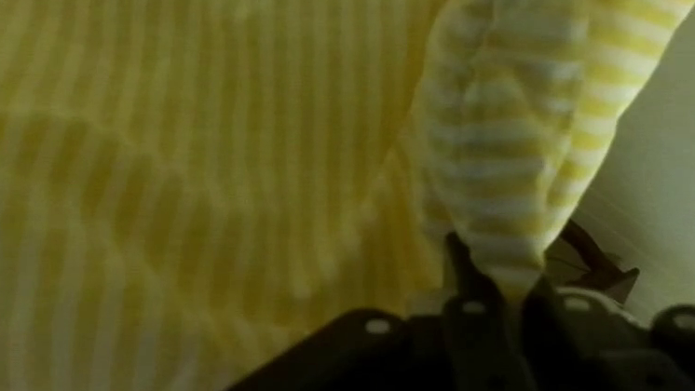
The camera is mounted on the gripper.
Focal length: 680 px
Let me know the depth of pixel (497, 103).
0.14m, roughly.

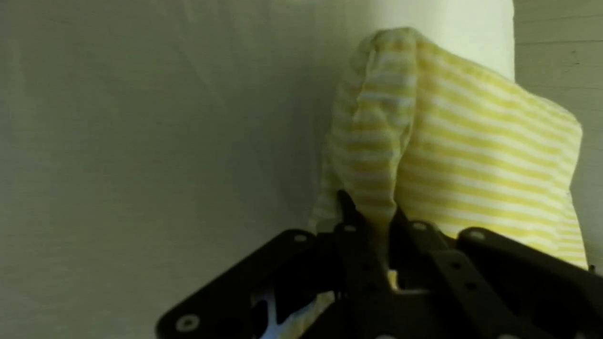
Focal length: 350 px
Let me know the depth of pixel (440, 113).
0.15m, roughly.

